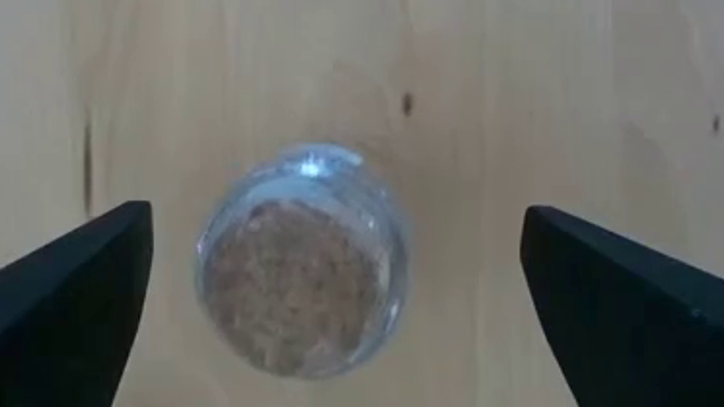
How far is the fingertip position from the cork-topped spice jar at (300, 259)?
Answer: 10mm.
